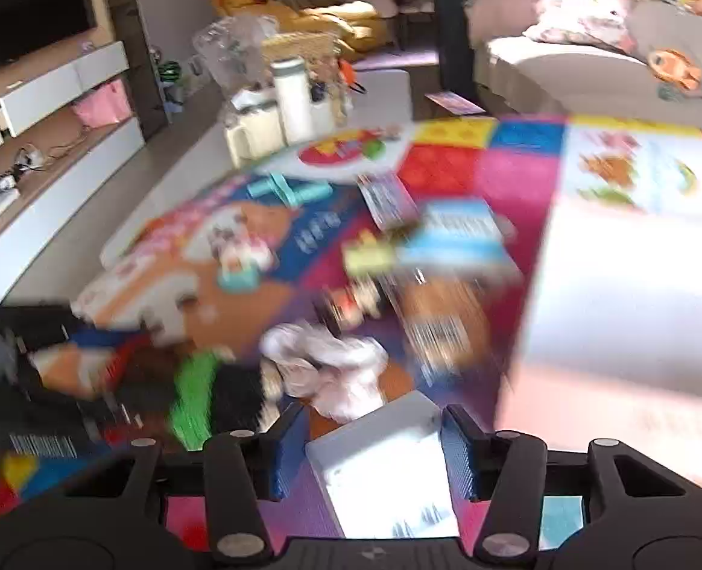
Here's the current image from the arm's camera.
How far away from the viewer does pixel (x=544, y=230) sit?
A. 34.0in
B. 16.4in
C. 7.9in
B
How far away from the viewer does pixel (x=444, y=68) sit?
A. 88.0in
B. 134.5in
A
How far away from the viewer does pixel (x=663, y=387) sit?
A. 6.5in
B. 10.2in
B
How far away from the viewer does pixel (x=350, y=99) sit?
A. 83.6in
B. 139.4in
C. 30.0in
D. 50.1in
D
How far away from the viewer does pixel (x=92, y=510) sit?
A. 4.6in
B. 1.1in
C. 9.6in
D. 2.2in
D
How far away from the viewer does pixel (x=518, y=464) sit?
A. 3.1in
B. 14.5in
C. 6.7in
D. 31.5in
A
